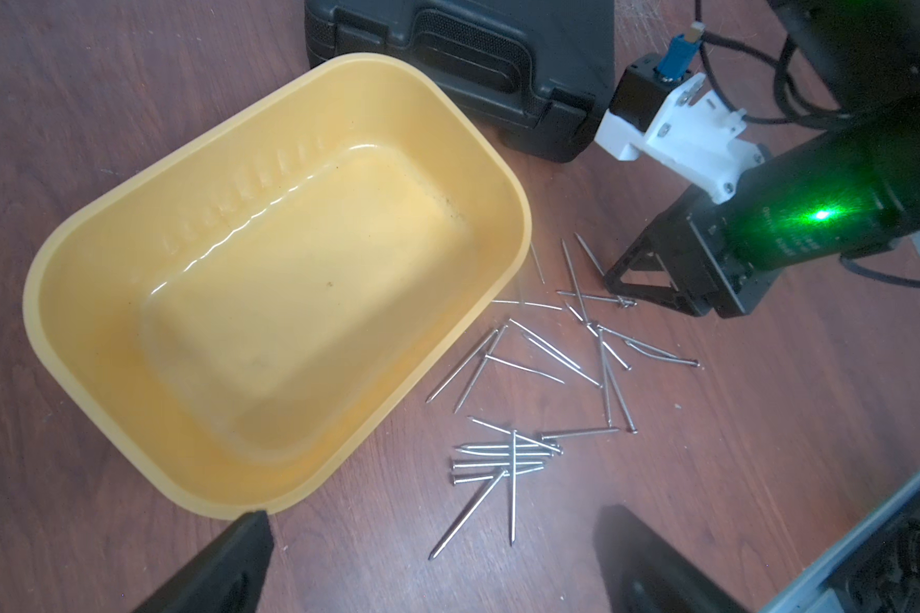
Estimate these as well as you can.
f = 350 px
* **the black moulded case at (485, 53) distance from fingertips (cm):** 30.0
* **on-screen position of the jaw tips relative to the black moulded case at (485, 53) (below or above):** below
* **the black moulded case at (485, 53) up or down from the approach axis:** up
